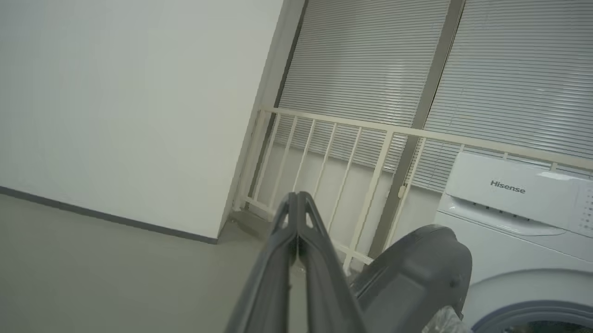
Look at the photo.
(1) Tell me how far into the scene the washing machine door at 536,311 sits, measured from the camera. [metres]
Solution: around 0.403 m
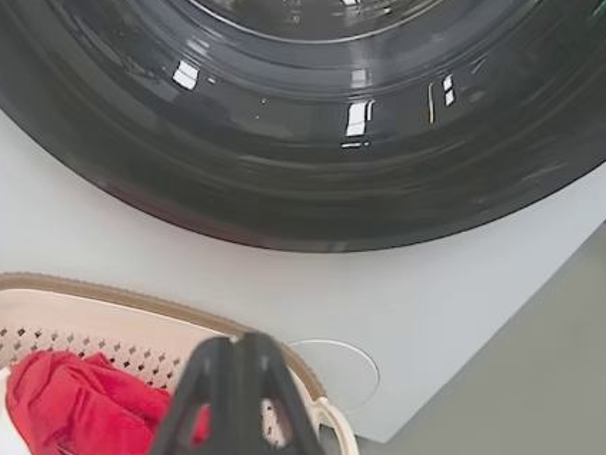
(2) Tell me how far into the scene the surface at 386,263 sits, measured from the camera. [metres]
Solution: around 0.559 m
